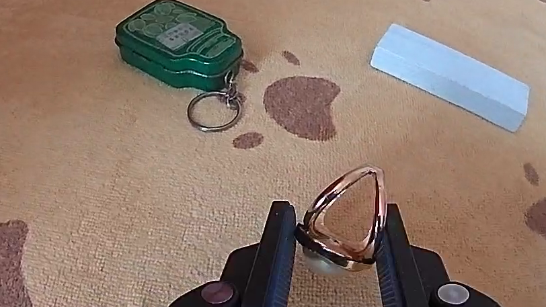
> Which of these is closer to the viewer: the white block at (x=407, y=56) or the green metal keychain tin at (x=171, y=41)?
green metal keychain tin
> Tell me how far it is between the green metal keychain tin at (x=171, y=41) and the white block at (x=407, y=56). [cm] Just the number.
12.3
